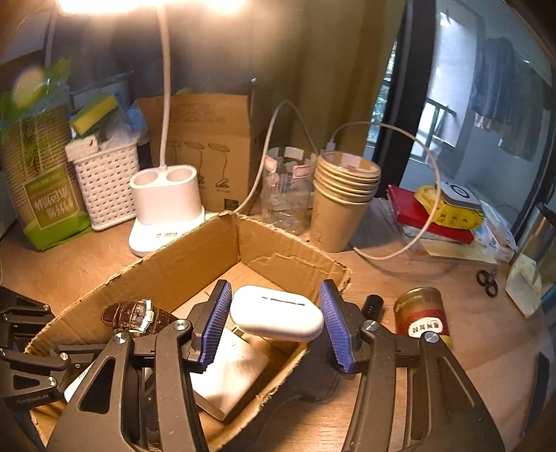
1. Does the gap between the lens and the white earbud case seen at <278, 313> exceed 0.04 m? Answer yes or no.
Yes.
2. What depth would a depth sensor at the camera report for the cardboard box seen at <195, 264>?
About 0.185 m from the camera.
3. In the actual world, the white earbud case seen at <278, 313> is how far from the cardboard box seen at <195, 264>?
approx 0.114 m
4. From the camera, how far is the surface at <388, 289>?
Somewhere near 0.223 m.
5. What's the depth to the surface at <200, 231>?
It's roughly 0.179 m from the lens.
